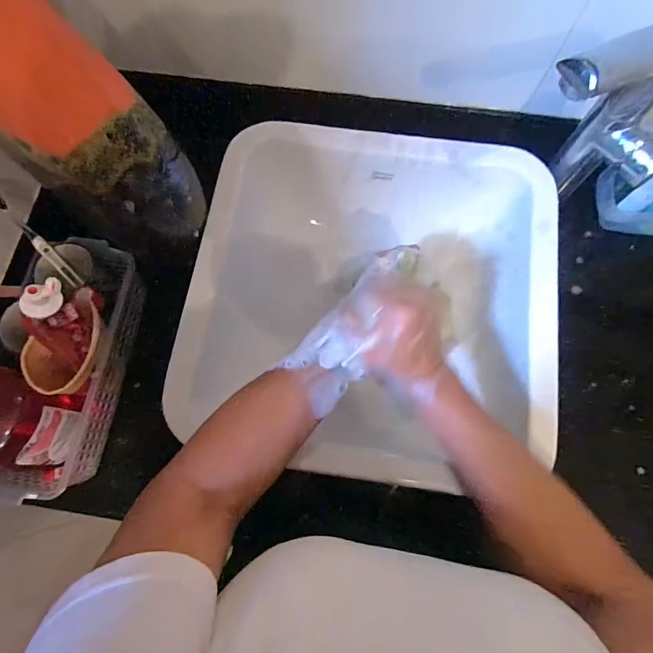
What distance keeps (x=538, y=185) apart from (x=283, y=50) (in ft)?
1.145

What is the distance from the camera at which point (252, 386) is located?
0.338 meters

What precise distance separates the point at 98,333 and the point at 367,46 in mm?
480

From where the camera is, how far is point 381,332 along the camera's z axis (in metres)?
0.317

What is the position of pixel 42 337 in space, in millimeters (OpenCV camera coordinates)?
(-300, 11, 423)

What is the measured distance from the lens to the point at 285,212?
19.91 inches

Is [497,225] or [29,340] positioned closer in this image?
[29,340]

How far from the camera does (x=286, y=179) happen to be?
493mm

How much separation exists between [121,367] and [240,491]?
0.983 feet

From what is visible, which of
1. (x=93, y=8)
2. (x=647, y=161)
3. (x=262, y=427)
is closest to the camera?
(x=262, y=427)

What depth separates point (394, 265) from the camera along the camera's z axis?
0.397 meters

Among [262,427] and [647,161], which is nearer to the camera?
[262,427]

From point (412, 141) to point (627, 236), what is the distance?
15.25 inches

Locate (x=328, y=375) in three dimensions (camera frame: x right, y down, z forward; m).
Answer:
(0.002, 0.042, 0.347)

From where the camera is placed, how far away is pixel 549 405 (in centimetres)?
39.9

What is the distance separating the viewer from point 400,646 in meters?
0.197

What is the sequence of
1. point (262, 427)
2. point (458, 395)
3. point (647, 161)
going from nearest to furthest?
point (262, 427) < point (458, 395) < point (647, 161)

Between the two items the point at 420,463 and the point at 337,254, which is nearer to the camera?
the point at 420,463

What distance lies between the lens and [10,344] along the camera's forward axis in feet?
1.526

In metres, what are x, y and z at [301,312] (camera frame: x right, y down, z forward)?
(-0.034, -0.019, 0.547)

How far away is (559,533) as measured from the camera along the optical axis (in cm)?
28.8

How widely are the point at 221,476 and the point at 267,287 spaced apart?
0.892 ft

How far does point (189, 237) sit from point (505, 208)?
0.376 m
